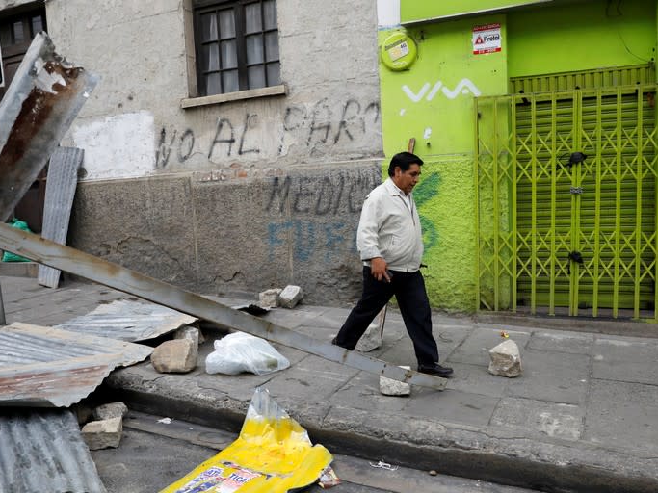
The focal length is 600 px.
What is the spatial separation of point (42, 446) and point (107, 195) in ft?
16.6

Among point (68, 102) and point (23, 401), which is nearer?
point (68, 102)

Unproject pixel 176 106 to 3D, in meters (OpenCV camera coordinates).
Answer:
(-1.87, -1.73, 7.34)

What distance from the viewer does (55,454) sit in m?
3.27

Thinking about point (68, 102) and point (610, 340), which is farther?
point (610, 340)

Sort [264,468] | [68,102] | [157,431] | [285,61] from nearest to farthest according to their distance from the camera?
[68,102], [264,468], [157,431], [285,61]

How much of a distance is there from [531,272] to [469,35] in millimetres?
2338

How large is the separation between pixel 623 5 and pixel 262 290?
4.63m

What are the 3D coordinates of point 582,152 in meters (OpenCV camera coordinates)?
(2.27, -0.84, 5.36)

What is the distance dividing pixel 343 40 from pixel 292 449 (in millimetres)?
4433

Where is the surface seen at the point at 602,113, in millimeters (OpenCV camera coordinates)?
(2438, -1189, 5342)

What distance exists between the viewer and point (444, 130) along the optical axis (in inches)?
232

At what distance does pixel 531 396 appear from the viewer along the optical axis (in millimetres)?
3924

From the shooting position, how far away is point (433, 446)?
3.34m

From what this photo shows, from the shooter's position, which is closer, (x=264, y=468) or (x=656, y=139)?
(x=264, y=468)

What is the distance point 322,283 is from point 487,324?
73.1 inches

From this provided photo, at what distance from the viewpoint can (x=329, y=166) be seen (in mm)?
6442

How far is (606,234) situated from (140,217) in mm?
5450

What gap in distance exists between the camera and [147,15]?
7398mm

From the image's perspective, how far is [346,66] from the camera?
249 inches

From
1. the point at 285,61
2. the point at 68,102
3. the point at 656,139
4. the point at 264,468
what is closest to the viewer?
the point at 68,102

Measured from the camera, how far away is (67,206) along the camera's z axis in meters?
8.06

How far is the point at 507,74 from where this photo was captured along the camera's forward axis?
5.67 meters
